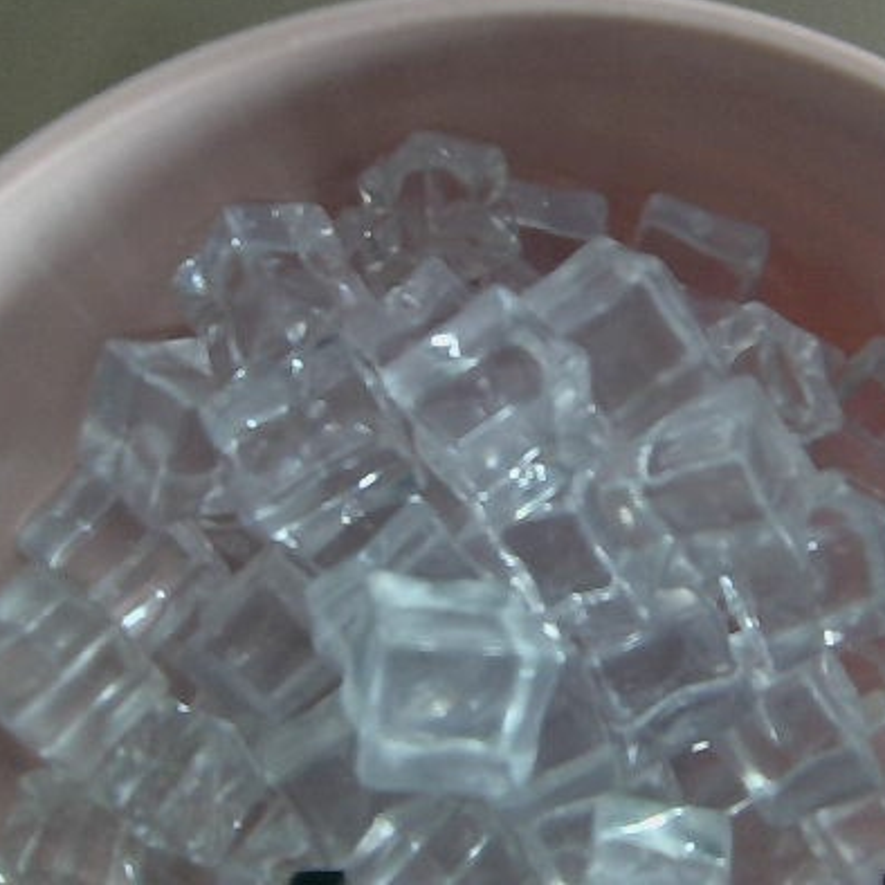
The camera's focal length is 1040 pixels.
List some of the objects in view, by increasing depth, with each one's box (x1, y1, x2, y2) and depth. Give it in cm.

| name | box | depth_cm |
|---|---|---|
| clear plastic cube | [344, 571, 564, 800] | 12.7 |
| clear plastic cube | [382, 288, 602, 519] | 14.6 |
| clear plastic cube | [584, 795, 732, 885] | 15.2 |
| clear plastic cube | [526, 238, 719, 436] | 15.2 |
| clear plastic cube | [204, 341, 416, 555] | 15.6 |
| clear plastic cube | [175, 202, 368, 377] | 16.1 |
| clear plastic cube | [339, 133, 519, 290] | 16.3 |
| clear plastic cube | [79, 339, 218, 526] | 16.3 |
| clear plastic cube | [92, 703, 265, 867] | 16.5 |
| clear plastic cube | [708, 301, 842, 442] | 16.5 |
| clear plastic cube | [18, 474, 227, 654] | 16.6 |
| clear plastic cube | [175, 548, 337, 732] | 16.6 |
| clear plastic cube | [633, 193, 768, 303] | 17.8 |

